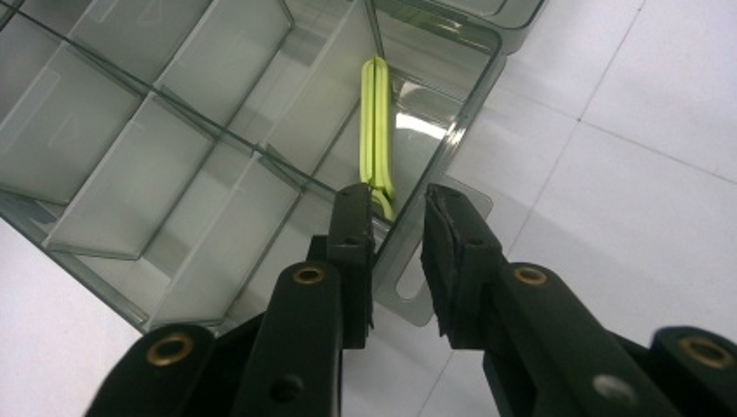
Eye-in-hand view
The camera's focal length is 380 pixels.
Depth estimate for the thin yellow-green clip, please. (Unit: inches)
5.7 inches
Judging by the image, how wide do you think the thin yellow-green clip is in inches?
0.4 inches
